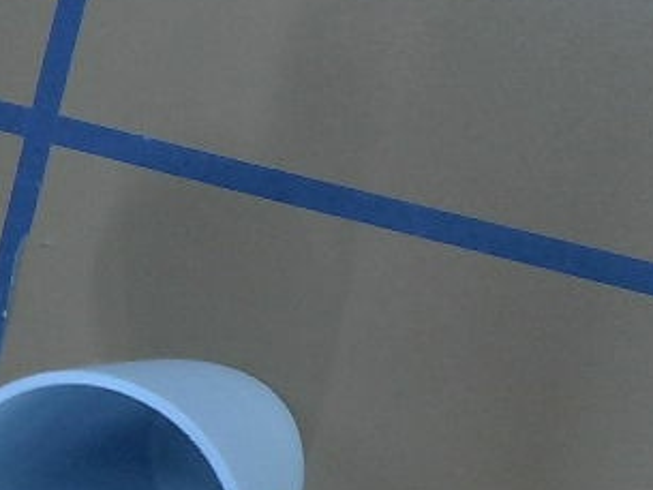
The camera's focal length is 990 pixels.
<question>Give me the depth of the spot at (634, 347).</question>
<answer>Depth: 29.9 cm.</answer>
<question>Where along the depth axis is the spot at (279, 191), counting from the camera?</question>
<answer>The camera is 32.1 cm from the spot at (279, 191).</answer>
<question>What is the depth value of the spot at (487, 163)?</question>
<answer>It's about 30.8 cm away.</answer>
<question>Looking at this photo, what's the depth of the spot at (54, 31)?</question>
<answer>33.7 cm, roughly.</answer>
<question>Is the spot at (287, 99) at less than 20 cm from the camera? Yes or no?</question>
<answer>no</answer>
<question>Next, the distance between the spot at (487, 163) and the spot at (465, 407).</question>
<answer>Approximately 7.7 cm.</answer>
